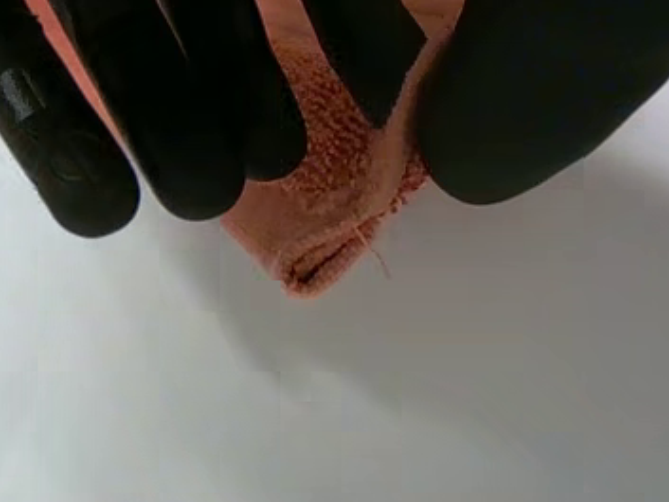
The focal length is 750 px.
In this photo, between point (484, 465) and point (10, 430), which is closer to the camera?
point (484, 465)

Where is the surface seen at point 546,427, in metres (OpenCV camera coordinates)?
(0.043, 0.036, 0.157)

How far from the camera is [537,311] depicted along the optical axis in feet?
0.531

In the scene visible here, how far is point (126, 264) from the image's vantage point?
8.44 inches

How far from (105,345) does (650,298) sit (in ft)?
0.471

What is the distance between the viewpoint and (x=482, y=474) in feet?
0.530

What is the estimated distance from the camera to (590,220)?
0.524ft

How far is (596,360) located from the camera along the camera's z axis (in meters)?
0.155

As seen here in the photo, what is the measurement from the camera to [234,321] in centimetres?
19.5

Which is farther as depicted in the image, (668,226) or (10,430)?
(10,430)

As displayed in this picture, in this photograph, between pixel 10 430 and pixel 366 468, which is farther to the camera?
pixel 10 430

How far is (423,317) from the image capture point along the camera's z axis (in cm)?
17.3

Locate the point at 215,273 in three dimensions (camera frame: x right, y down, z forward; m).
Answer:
(-0.032, 0.006, 0.200)

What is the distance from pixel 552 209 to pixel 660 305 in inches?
1.14

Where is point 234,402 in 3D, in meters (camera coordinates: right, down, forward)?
(-0.026, 0.039, 0.191)

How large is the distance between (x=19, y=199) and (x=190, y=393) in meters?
0.095

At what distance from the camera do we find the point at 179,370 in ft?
0.657

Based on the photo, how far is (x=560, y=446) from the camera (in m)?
0.156

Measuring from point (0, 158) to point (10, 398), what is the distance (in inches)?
3.24

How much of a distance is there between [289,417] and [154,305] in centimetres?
5.3
